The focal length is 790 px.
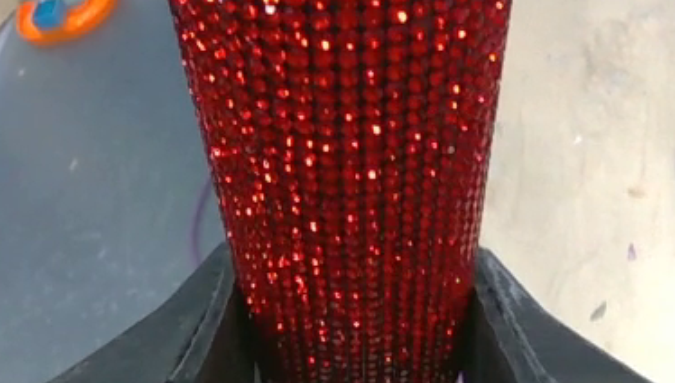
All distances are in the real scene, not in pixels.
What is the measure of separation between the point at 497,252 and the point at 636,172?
0.391 feet

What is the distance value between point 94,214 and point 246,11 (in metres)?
0.696

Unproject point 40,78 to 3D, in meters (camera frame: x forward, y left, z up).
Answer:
(0.892, 0.333, 0.128)

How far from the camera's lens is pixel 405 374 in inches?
4.75

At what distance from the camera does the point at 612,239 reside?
1.798 ft

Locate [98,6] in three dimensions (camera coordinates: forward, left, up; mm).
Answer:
(912, 276, 215)

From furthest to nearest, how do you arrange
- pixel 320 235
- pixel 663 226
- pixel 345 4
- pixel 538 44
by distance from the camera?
pixel 538 44 > pixel 663 226 > pixel 320 235 > pixel 345 4

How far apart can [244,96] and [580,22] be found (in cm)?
64.3

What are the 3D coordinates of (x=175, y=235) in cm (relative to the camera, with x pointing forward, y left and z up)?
(68.4, 13.8, -3.8)

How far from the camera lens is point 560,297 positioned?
53.8cm

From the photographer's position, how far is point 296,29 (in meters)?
0.076

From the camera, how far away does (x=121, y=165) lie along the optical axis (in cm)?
76.1

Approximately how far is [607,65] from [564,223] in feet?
0.501

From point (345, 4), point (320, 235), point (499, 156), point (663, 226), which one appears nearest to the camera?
point (345, 4)

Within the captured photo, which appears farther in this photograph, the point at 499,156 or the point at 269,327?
the point at 499,156

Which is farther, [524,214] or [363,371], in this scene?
[524,214]

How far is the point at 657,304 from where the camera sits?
51.1cm

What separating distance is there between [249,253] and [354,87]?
0.035 meters

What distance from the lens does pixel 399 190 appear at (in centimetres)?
9.3

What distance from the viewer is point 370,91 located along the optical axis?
0.082 meters

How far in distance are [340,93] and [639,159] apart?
543 mm

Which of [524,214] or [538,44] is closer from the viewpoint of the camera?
[524,214]

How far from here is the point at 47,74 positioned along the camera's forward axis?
88.9cm
